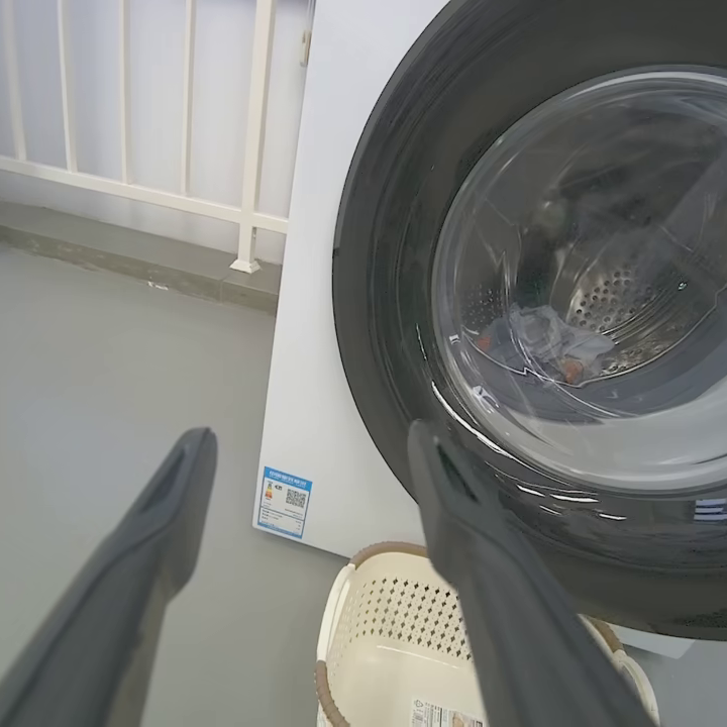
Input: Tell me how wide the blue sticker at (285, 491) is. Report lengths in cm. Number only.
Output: 5.9
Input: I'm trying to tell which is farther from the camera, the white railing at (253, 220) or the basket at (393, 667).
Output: white railing
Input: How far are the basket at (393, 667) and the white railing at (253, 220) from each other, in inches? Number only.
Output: 36.8
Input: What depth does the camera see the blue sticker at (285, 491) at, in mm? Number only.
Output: 587
